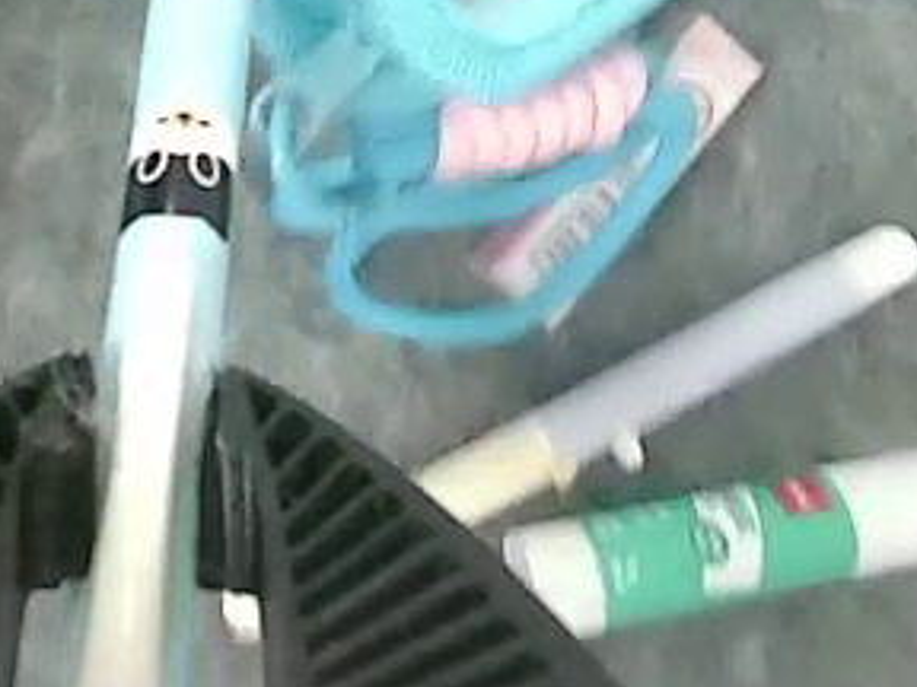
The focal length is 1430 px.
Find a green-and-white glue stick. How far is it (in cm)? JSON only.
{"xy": [689, 555], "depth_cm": 25.2}
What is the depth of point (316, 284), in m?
0.257
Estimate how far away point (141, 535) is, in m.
0.124
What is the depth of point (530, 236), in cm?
24.7
